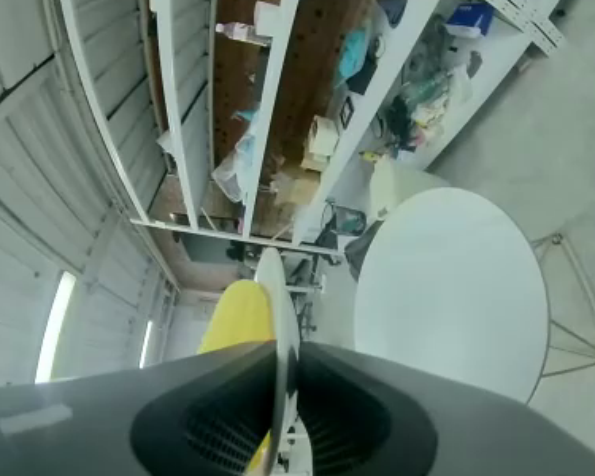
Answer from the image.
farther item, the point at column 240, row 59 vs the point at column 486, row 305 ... The point at column 240, row 59
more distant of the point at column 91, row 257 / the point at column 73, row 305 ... The point at column 91, row 257
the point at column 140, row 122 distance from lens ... 4.3 ft
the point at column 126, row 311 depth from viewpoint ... 10.6 ft
